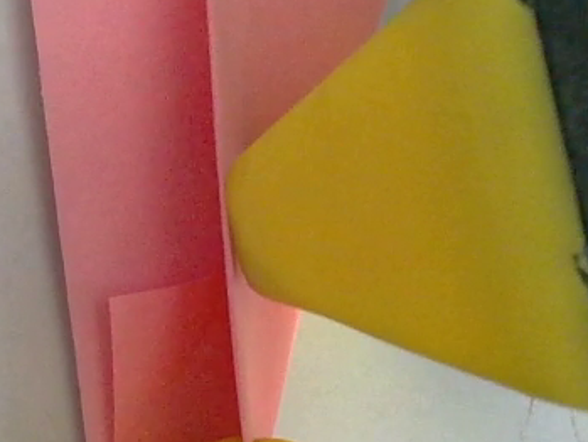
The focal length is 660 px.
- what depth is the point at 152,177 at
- 92 mm
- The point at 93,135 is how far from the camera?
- 87 mm
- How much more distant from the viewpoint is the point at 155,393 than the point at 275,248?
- 20 mm
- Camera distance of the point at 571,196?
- 48 mm
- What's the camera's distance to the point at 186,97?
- 97 mm
